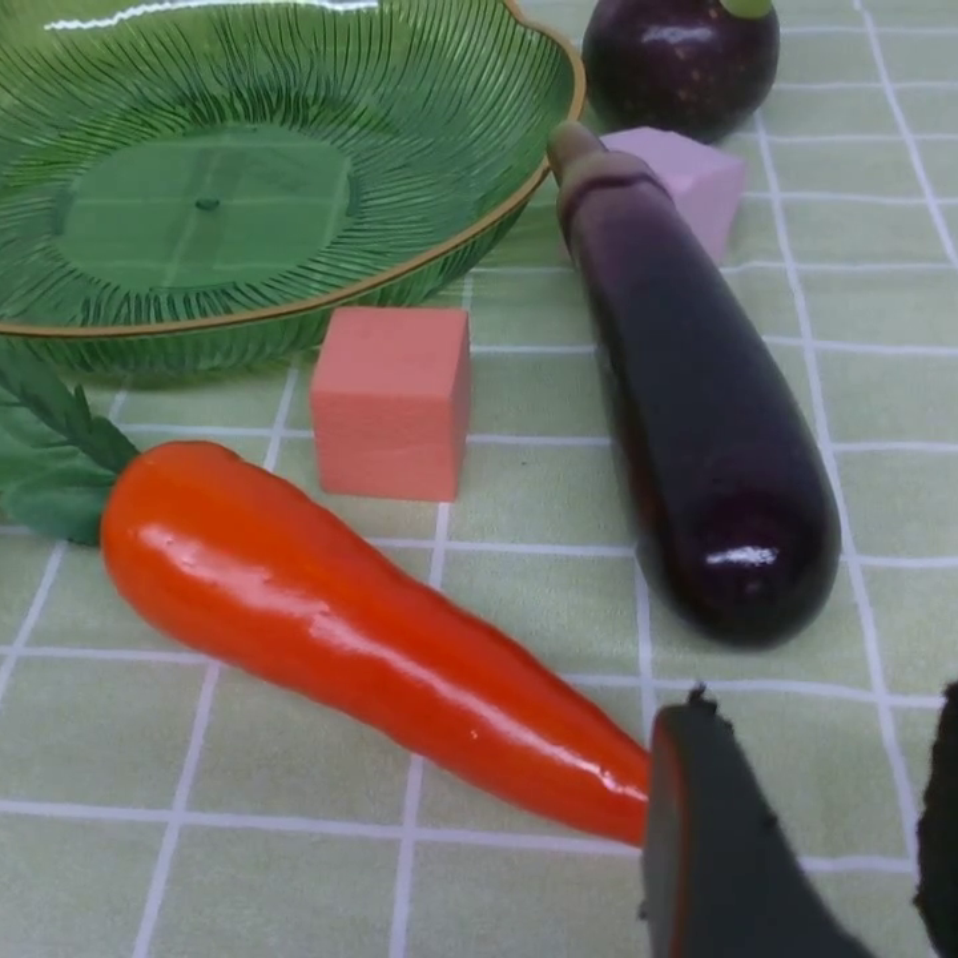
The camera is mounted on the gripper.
Check which of the mangosteen and the dark-purple eggplant located at (729, 490) is farther from the camera.
Answer:
The mangosteen.
Planning a pinch grasp: is the dark-purple eggplant located at (729, 490) narrower than the 2.5 centimeters finger gap?
Answer:
No.
Based on this photo, what's the distance between the dark-purple eggplant located at (729, 490) and the mangosteen located at (681, 55)? Give it in centimeters.
Answer:
20 centimeters.
